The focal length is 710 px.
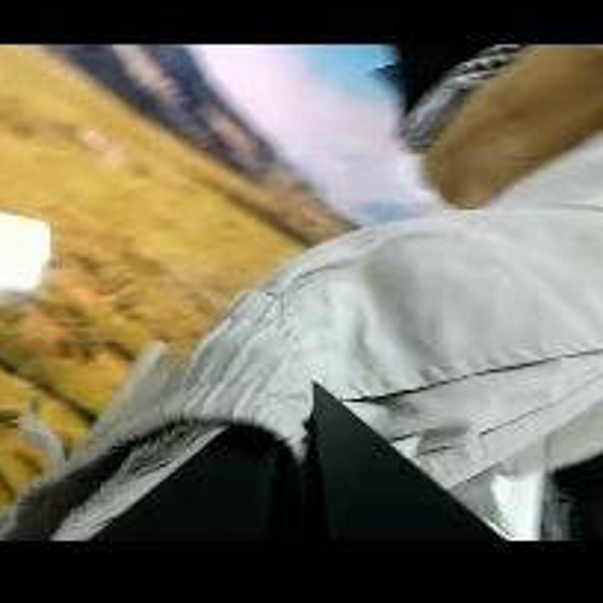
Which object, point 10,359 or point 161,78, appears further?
point 161,78

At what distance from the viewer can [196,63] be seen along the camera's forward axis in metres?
0.712

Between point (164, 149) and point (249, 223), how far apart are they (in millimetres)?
114

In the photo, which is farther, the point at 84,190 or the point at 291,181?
the point at 291,181

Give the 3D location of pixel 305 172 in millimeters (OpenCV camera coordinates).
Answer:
(5, -145, 804)

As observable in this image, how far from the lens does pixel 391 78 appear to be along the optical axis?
3.362 feet

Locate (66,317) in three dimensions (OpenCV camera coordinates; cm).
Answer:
(-17.4, 1.2, 52.1)

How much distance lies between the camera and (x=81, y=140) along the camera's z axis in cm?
57.8

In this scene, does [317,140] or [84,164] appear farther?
[317,140]

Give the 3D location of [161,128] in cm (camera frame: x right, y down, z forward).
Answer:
(-12.9, -15.9, 64.9)

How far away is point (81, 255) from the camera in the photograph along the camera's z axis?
0.545 metres

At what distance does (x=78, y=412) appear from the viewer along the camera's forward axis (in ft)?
1.665

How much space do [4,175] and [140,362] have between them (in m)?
0.172

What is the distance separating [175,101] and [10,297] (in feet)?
0.903

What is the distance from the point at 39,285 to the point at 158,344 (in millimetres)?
109

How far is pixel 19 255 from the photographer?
503mm

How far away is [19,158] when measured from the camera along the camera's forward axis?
1.724 feet

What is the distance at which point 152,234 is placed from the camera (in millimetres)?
606

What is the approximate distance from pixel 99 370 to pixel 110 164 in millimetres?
181

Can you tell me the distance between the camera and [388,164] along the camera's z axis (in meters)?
0.956

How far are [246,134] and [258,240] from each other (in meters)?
0.120
